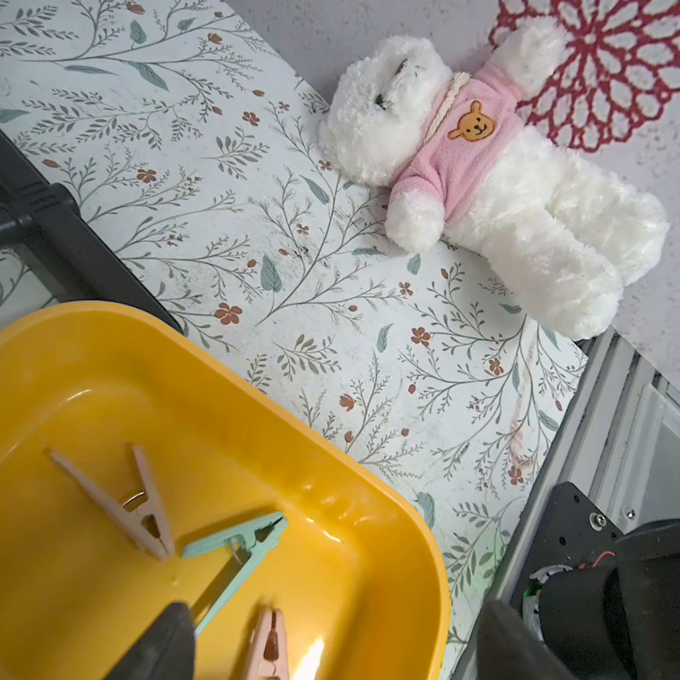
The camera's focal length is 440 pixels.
If the robot moves its gripper to the left, does the gripper head away from the pink clothespin @ (271,667)?
A) Yes B) No
B) No
choose one, left or right: which side of the beige clothespin @ (143,509) is the pink clothespin @ (271,667) on in the picture?
A) right B) left
A) right
To be placed on the pink clothespin @ (271,667), does the mint clothespin @ (237,555) have to go down or up in the frame?
A) down B) up
A) down
Vertical direction only, in the image: which way is the beige clothespin @ (143,509) from the pink clothespin @ (271,667), up or down?
A) down B) up
B) up
